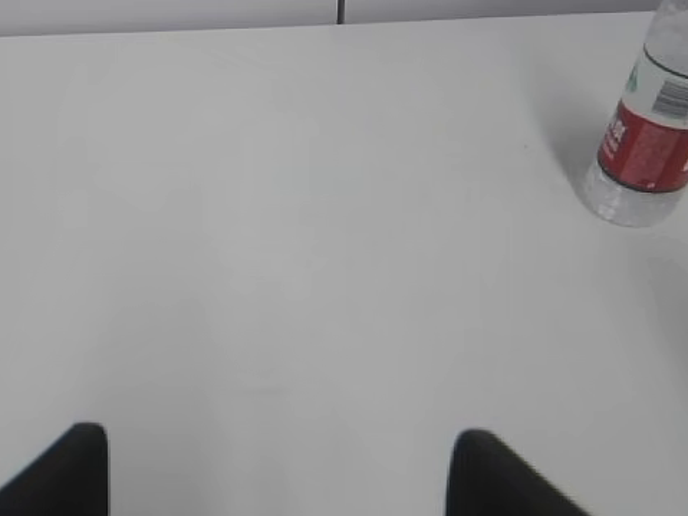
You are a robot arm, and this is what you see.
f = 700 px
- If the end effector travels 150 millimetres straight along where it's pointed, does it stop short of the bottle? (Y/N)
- Y.
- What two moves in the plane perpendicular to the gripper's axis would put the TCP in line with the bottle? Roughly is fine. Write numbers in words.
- Two hundred thirty-two millimetres to the right / twenty-one millimetres up.
